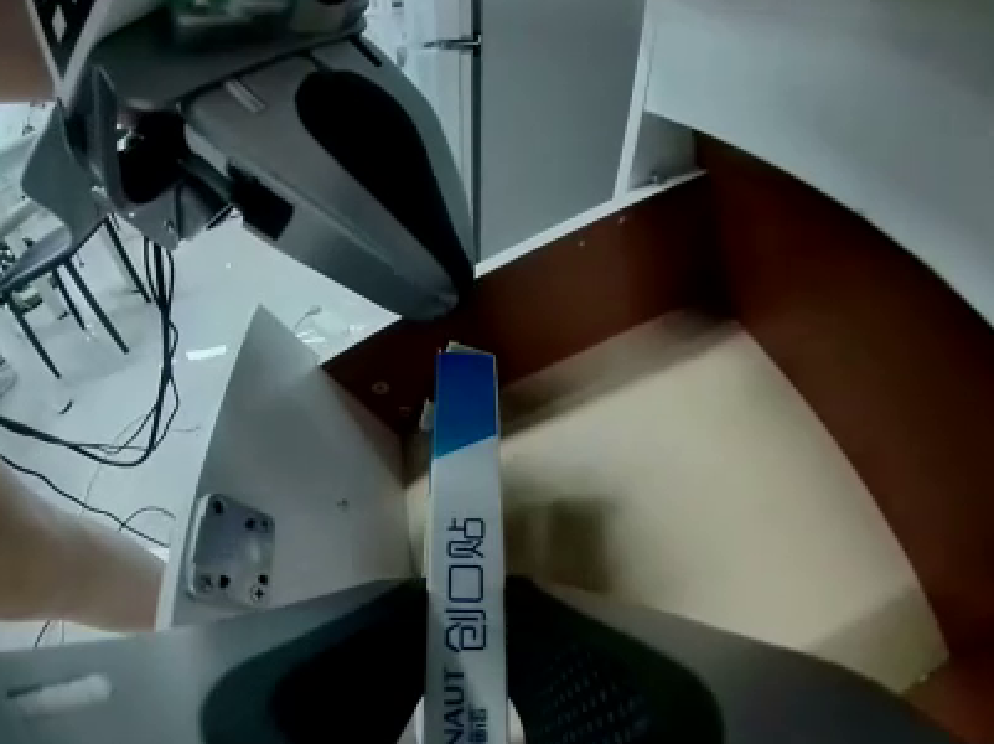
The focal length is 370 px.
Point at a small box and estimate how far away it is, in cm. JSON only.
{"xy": [454, 623], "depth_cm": 9.8}
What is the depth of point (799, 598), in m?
0.136
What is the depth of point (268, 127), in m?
0.083
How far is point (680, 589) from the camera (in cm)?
16.8
